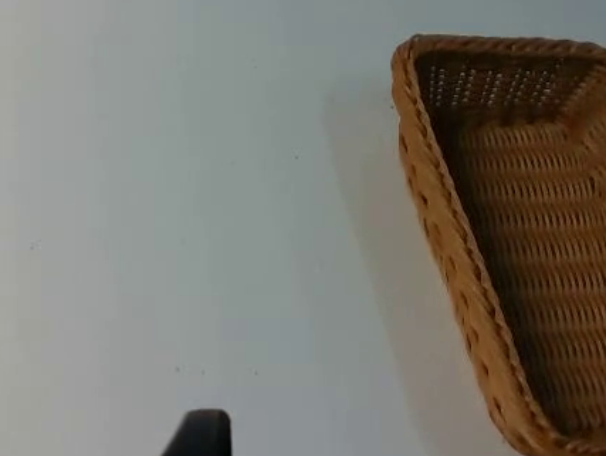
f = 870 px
| foreground pick, point 6,242 vs point 477,73 | point 6,242 |
| lens-to-point 280,337 distance (millimetres) | 507 |
| Distance (point 568,270, point 6,242) (millimetres) | 359 |
| depth of point 327,93 (millimetres) | 636 |
| distance from camera to point 568,270 (millimetres) | 588 |
| point 280,337 to point 327,93 dist (millimetres) | 210 |
| d(point 477,73, point 134,131) (millimetres) | 241 |
